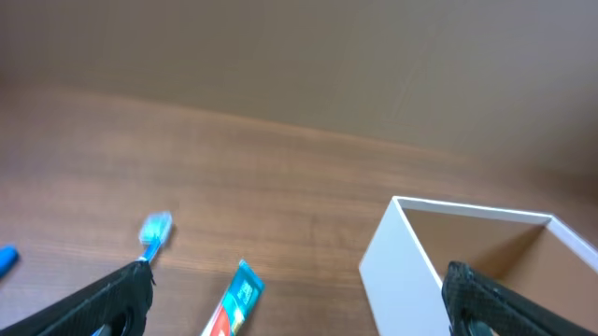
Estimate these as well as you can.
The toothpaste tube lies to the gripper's left.
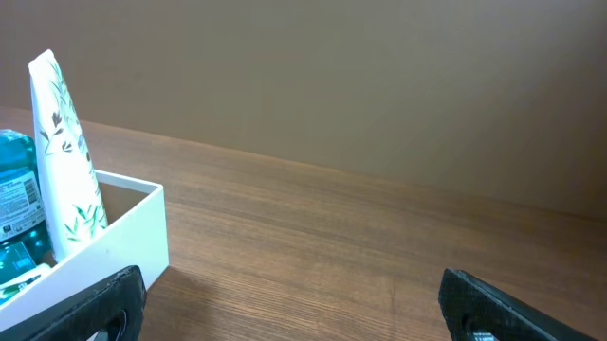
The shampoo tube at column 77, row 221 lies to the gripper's left.
